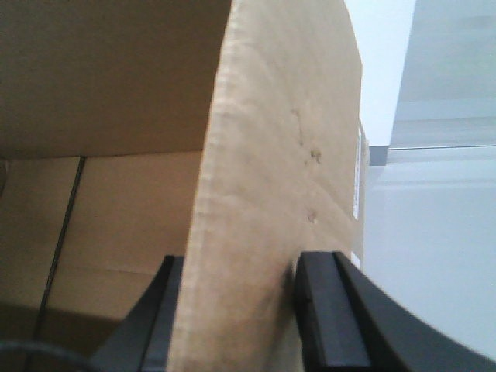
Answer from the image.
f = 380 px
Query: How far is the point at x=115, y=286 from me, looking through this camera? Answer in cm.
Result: approximately 36.0 centimeters
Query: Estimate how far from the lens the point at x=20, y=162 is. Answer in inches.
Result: approximately 17.6 inches
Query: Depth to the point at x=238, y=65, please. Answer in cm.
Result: approximately 9.3 centimeters
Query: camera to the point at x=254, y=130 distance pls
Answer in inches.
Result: approximately 3.7 inches
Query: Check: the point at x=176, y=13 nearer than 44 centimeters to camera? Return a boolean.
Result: true
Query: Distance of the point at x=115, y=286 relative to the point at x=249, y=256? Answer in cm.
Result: approximately 31.2 centimeters
